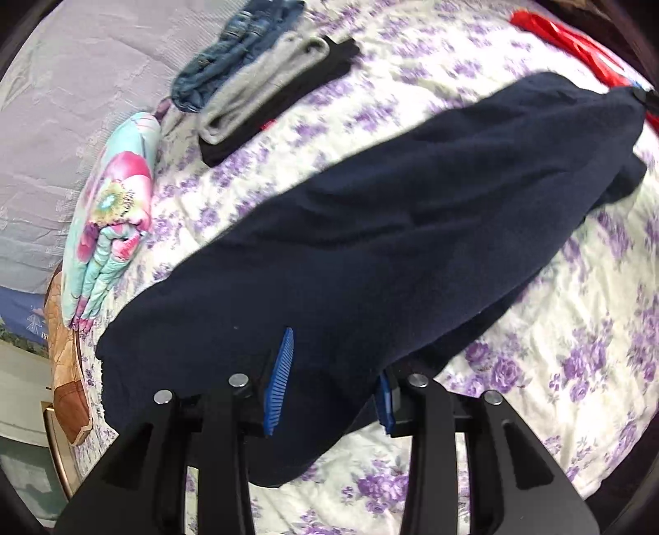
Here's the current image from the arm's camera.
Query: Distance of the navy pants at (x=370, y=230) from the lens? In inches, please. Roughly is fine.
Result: around 7 inches
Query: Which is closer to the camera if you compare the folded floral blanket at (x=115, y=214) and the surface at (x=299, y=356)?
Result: the surface at (x=299, y=356)
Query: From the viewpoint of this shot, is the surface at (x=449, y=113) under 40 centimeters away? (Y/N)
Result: Y
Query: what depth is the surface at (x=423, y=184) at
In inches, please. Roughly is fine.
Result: around 6 inches
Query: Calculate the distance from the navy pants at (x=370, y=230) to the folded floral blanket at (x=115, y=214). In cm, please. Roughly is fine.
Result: around 38 centimeters
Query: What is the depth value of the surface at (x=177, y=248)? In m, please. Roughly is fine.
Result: around 0.29 meters
